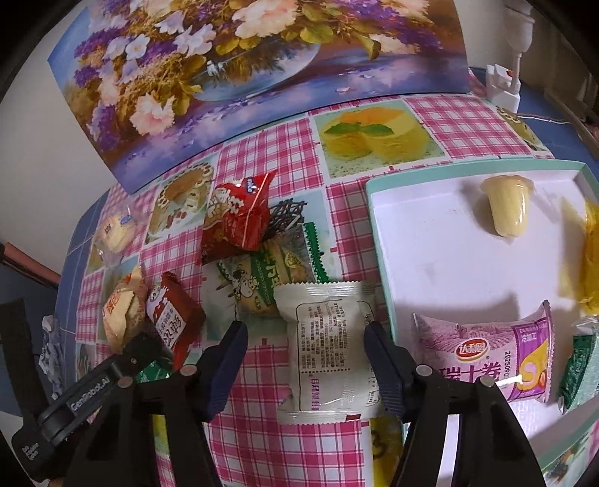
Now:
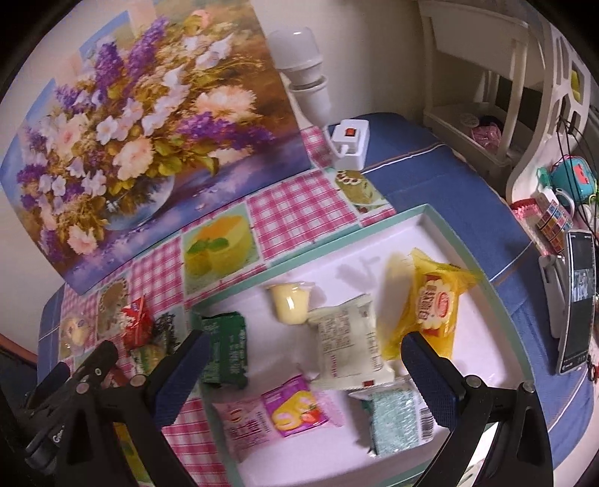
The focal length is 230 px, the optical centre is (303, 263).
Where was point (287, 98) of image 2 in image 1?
[458, 19]
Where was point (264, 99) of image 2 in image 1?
[434, 10]
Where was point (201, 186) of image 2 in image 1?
[351, 66]
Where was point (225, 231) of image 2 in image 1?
[384, 119]
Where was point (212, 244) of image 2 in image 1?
[366, 129]
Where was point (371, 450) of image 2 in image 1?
[562, 405]
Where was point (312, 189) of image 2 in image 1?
[478, 111]
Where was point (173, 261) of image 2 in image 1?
[300, 140]
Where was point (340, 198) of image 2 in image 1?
[508, 128]
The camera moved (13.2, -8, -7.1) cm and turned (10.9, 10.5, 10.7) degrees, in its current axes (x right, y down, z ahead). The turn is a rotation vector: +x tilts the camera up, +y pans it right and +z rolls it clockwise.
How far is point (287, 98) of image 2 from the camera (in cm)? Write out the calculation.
Match in image 1: (458, 19)
Lens distortion: too large to triangulate
Depth by eye: about 25.9 cm
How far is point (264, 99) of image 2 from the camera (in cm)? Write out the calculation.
Match in image 1: (434, 10)
Lens distortion: too large to triangulate
Depth by eye: about 25.3 cm
